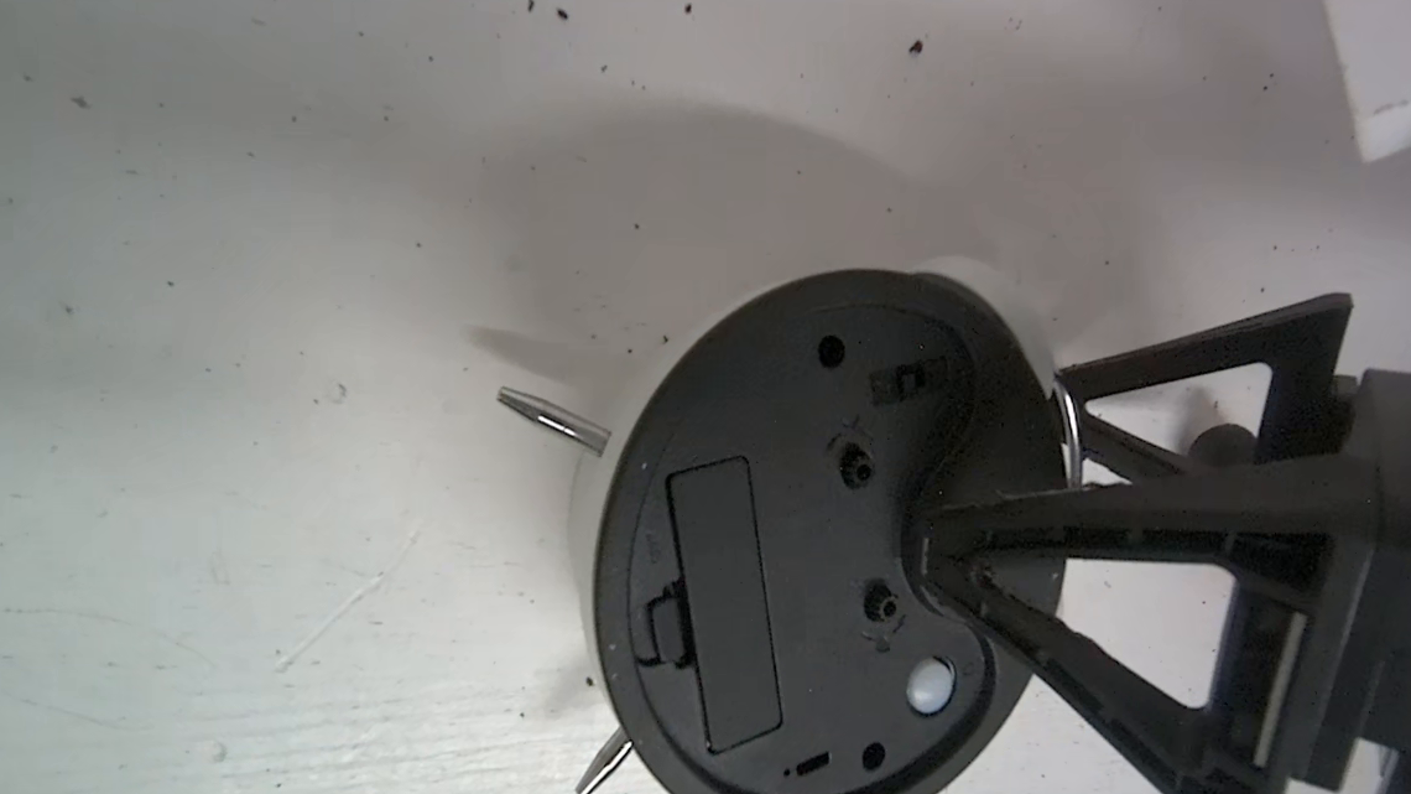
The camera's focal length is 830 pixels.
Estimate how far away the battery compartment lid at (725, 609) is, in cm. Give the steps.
Actual size ≈ 5.6 cm
Endpoints: (706, 463), (743, 742)
Size in the image = √((743 − 706)² + (742 − 463)²) = 281 px
Distance from the camera = focal length × actual size / size in the image = 830 × 5.6 / 281 = 16.5 cm
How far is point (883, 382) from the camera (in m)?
0.174
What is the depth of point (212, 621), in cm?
17.4
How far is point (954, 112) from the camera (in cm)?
23.3
